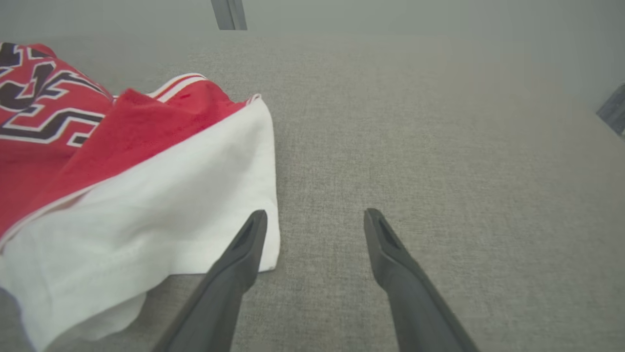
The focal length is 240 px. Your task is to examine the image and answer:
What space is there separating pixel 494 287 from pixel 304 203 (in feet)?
0.361

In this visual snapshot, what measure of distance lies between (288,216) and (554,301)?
146 millimetres

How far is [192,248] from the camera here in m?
0.123

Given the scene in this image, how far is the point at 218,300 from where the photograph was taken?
0.064 meters

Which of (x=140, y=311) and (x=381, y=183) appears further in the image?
(x=381, y=183)

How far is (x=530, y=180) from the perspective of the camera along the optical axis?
0.160 meters

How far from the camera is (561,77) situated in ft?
0.864

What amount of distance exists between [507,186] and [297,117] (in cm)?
15.7

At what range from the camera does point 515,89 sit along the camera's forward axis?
0.233m

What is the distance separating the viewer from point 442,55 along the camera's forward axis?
0.910 feet

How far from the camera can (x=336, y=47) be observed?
0.947 feet

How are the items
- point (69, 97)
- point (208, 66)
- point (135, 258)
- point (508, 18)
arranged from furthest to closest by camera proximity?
point (508, 18) → point (208, 66) → point (69, 97) → point (135, 258)

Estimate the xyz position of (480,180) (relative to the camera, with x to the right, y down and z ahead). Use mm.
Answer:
(113, -10, 159)

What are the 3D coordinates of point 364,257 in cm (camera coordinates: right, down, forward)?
(2.8, 3.3, 12.8)

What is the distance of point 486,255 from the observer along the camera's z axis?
0.425ft

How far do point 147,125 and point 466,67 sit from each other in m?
0.306

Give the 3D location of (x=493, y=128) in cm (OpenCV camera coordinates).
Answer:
(14.8, -5.4, 19.2)

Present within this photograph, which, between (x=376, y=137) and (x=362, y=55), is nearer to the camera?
(x=376, y=137)

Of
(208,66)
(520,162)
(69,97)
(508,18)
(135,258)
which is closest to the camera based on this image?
(135,258)

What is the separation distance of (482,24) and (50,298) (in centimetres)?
75.3

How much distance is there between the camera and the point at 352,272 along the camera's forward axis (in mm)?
124

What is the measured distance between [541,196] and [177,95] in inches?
10.29

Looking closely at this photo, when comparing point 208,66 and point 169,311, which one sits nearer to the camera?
point 169,311
